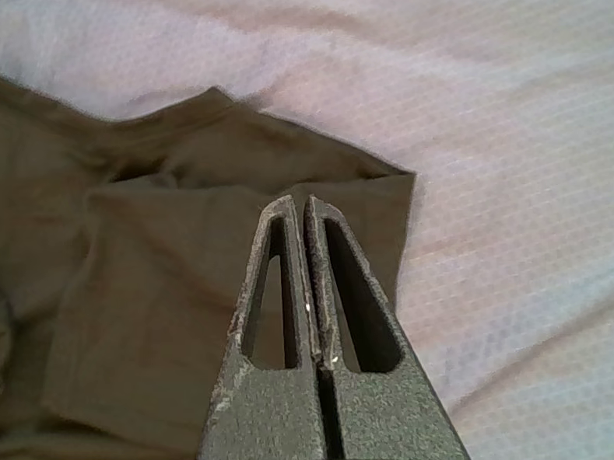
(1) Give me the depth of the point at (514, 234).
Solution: 0.335 m
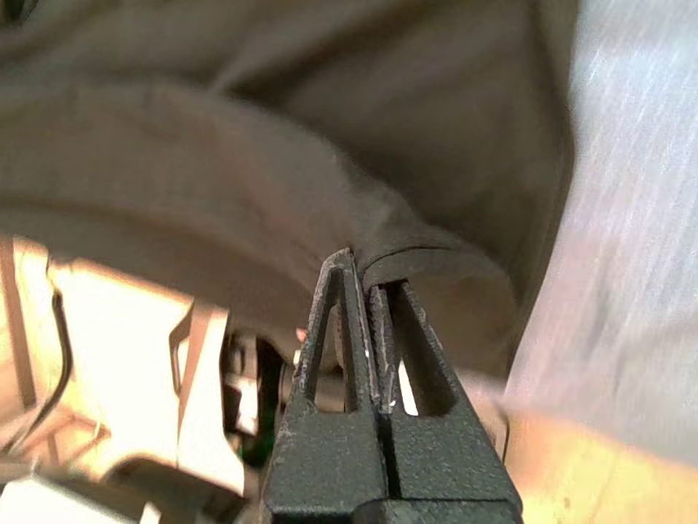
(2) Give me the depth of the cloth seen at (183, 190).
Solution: 0.226 m
